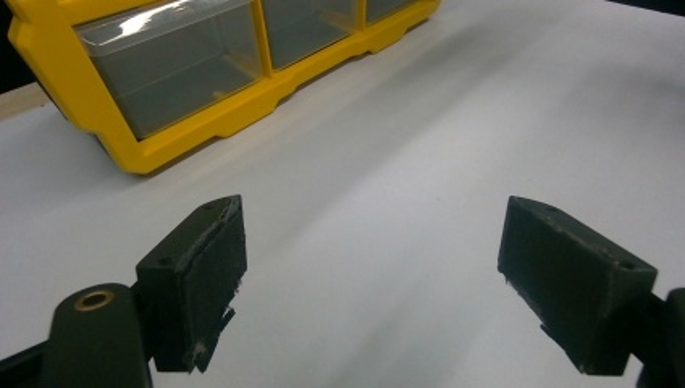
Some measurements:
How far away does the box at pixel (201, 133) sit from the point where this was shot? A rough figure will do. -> Approximately 27 centimeters.
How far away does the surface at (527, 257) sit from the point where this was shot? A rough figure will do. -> Approximately 9 centimeters.
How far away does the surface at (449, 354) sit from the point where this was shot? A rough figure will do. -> Approximately 18 centimeters.
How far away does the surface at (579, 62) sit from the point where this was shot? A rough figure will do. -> Approximately 37 centimeters.
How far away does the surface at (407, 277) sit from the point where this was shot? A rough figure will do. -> Approximately 21 centimeters.
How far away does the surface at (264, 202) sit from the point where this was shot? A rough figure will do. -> Approximately 25 centimeters.
